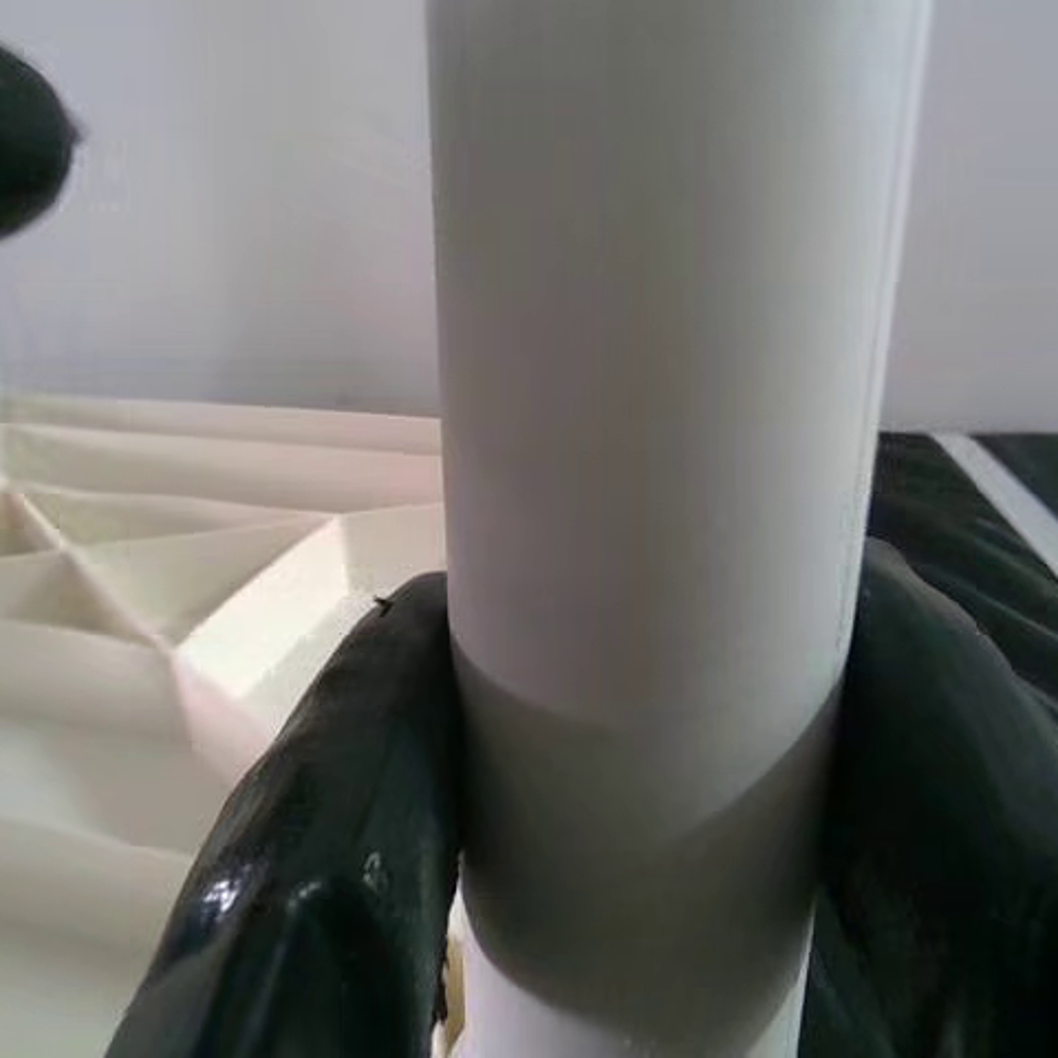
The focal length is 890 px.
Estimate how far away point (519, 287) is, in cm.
6.0
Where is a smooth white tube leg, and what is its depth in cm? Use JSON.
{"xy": [673, 175], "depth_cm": 5.6}
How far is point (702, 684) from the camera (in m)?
0.06
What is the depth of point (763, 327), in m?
0.06
